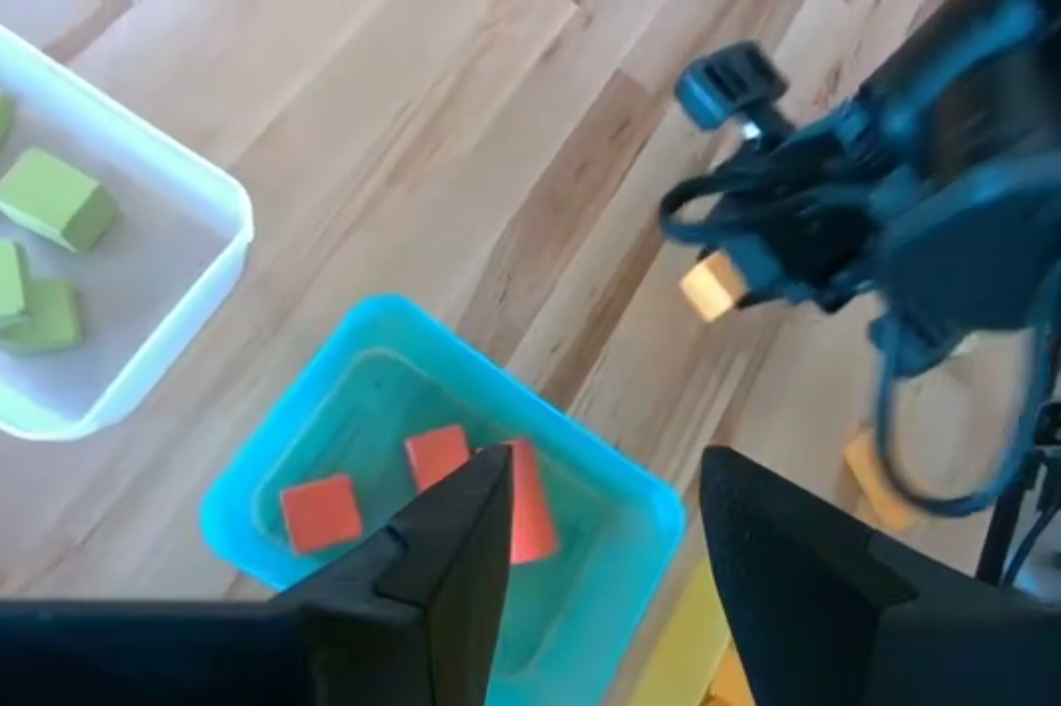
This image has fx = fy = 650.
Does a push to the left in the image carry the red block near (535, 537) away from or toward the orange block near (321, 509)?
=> Toward.
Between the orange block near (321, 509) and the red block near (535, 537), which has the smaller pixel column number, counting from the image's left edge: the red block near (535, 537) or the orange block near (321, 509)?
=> The orange block.
